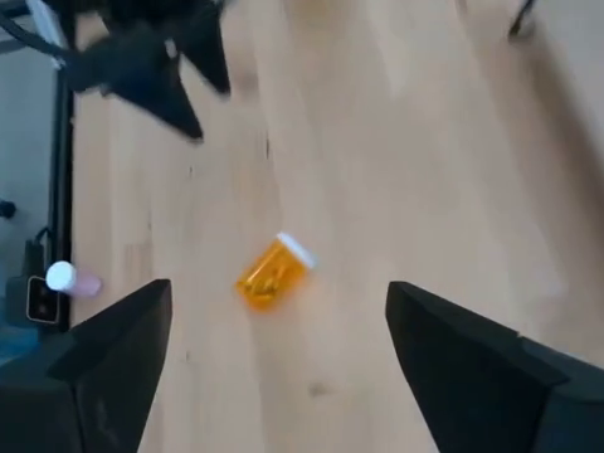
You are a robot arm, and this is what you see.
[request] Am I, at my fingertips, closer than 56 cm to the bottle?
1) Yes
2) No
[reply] 1
